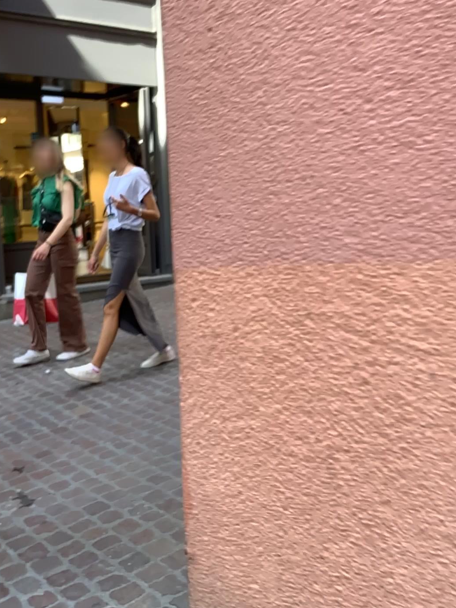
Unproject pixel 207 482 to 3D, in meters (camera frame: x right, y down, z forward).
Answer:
(-0.05, 0.46, 1.88)

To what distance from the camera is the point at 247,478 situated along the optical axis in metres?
1.79

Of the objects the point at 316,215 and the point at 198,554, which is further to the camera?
the point at 198,554

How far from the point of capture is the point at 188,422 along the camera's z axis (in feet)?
6.25

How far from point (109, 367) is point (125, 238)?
35.1 inches

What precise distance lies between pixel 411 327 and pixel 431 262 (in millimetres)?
141

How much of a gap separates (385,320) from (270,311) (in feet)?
0.99

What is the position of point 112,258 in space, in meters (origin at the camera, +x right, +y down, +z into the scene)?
(-0.79, -0.31, 4.83)

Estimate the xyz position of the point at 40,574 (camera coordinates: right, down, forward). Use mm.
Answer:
(-636, 912, 2443)

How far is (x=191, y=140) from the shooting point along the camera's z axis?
5.73ft

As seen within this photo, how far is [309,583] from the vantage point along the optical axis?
1697 millimetres

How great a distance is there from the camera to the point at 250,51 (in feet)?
5.21

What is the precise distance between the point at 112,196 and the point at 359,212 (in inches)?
137

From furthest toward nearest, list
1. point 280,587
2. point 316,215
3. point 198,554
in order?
1. point 198,554
2. point 280,587
3. point 316,215

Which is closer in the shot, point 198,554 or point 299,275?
point 299,275

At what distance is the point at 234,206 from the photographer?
1.69 meters

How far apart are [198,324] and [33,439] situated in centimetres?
221

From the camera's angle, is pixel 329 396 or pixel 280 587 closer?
pixel 329 396

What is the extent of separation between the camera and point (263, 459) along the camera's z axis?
1.74 m

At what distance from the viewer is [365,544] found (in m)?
1.57

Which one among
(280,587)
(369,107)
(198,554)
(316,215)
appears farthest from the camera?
(198,554)

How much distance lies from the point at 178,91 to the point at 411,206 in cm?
70

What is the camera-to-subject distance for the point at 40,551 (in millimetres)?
2587
